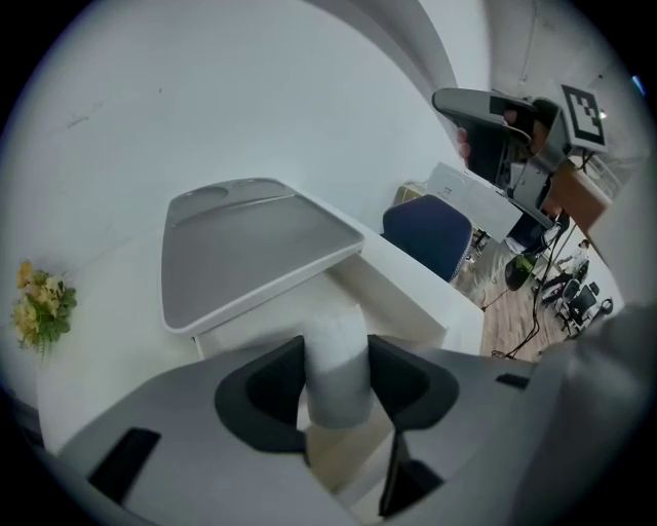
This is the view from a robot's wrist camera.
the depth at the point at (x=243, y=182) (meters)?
0.250

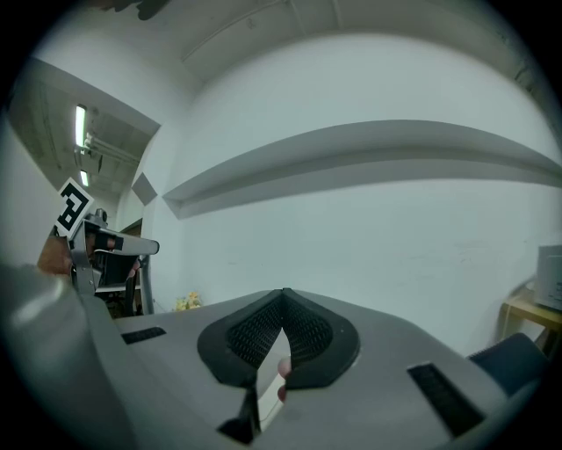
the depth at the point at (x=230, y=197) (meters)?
0.673

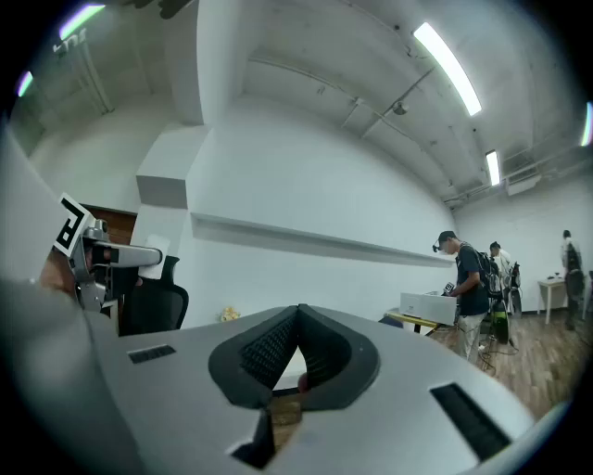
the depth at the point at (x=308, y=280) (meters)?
1.161

